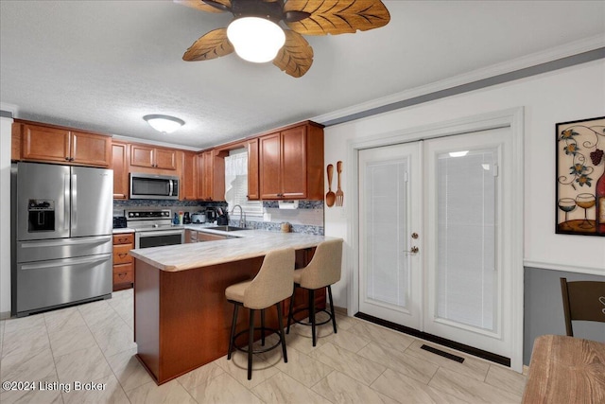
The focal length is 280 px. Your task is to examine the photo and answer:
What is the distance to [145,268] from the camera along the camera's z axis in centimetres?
226

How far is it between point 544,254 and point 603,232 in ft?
1.17

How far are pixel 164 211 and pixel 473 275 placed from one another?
4.79 metres

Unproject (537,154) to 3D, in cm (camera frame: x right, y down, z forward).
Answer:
(177, -36, 212)

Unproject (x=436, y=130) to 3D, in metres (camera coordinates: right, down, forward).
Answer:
(1.26, -0.67, 2.65)

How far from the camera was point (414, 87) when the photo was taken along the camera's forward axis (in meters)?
2.65

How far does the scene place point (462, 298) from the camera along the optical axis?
8.55 feet

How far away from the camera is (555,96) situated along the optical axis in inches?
81.0

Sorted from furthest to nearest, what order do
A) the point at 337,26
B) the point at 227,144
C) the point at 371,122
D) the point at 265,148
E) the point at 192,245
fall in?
the point at 227,144 > the point at 265,148 > the point at 371,122 > the point at 192,245 > the point at 337,26

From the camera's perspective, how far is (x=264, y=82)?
8.44ft

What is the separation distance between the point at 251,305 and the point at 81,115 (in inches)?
129

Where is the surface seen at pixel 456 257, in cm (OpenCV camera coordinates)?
(144, 52, 264)

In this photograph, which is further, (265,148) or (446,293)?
(265,148)

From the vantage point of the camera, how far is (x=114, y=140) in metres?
4.36

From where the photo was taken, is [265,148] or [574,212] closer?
[574,212]

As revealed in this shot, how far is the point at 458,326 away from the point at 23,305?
4706 mm

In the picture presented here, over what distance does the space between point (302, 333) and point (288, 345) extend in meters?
0.28

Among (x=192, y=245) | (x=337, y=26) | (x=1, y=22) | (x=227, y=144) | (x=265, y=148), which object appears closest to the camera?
(x=337, y=26)

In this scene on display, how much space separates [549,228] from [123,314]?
168 inches

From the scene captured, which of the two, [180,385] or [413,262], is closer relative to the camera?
[180,385]

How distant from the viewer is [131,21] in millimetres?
1698

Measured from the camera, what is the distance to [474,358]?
2.39 meters

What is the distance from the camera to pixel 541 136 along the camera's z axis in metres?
2.11
